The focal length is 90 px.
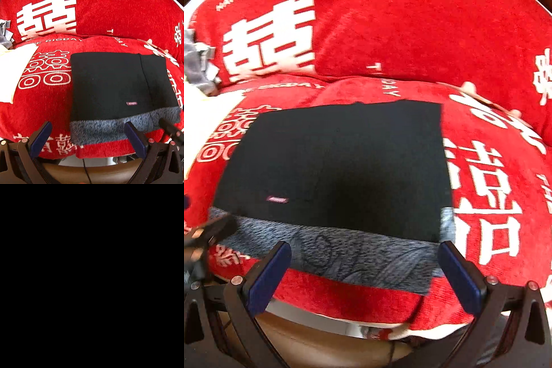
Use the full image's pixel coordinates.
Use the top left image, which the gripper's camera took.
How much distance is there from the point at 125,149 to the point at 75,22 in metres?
0.564

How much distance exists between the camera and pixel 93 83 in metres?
0.159

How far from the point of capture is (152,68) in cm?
17.4

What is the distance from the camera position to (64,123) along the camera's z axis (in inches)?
7.44

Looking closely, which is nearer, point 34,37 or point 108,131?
point 108,131

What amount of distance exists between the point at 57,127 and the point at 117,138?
13.7 cm

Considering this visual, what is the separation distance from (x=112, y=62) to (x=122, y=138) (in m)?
0.155

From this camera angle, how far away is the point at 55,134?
0.175 m

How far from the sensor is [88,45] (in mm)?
357

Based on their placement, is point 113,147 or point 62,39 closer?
point 113,147

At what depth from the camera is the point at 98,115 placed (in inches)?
4.97

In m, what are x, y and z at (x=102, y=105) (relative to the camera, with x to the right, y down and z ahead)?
(0.017, 0.021, 0.137)

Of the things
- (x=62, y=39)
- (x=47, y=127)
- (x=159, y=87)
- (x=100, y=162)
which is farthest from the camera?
(x=100, y=162)

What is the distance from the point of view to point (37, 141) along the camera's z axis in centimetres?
6.4

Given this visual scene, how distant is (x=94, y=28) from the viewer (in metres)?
0.371

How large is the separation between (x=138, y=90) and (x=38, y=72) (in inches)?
10.65

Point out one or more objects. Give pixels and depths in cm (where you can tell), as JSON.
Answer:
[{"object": "sofa seat", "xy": [47, 107], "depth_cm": 19.0}, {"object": "cloth", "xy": [0, 71]}]

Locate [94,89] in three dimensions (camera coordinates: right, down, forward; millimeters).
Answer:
(5, -5, 153)
